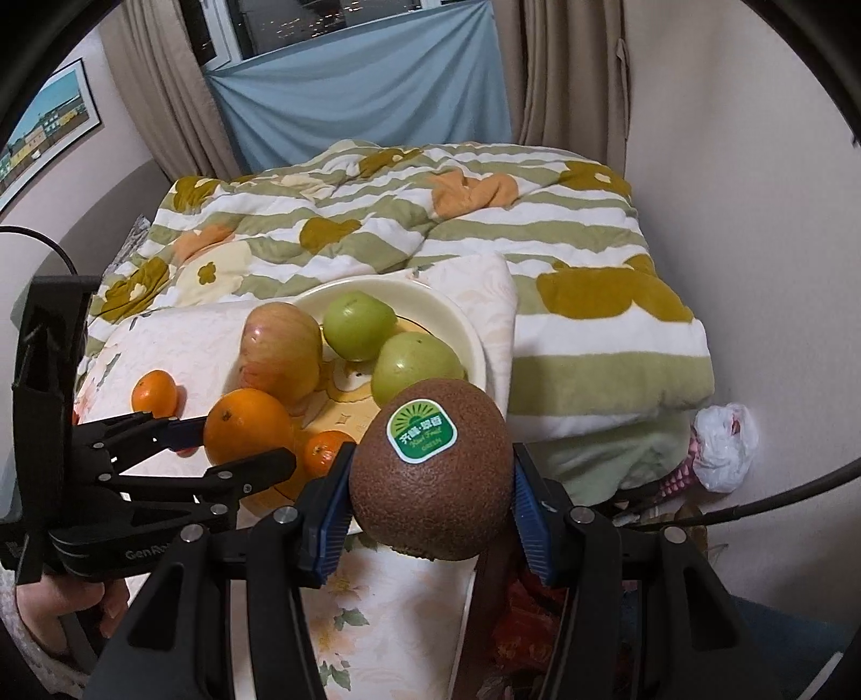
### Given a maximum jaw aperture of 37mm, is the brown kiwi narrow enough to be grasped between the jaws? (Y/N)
N

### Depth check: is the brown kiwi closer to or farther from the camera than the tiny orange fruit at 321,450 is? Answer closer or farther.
Closer

